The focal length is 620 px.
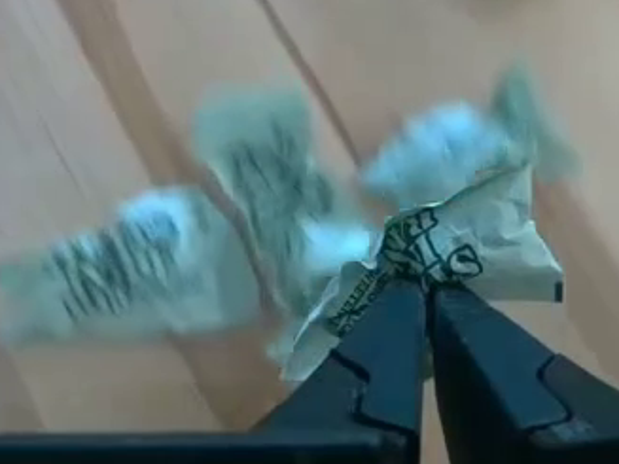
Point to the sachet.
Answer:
(457, 241)

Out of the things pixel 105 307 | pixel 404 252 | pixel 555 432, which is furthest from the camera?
pixel 105 307

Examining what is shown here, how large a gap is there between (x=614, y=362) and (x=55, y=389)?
0.125 m

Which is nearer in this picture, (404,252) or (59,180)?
(404,252)

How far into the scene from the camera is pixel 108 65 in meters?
0.154

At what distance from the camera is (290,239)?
135mm

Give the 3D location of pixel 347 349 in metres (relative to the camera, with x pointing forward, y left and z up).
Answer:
(0.078, -0.005, -0.015)

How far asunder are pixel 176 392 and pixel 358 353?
2.92 inches

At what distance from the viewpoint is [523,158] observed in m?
0.136

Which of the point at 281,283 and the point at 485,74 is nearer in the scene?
the point at 281,283

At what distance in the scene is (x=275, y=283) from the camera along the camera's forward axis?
0.135 metres

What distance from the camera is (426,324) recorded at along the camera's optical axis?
0.094 meters

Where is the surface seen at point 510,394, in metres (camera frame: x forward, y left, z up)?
(0.066, -0.022, -0.018)

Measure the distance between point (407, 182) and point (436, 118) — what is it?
0.057 ft

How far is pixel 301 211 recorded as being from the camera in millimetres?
138

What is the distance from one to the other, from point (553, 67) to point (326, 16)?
0.199ft

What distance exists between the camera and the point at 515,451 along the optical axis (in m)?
0.064

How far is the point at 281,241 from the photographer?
0.444 ft
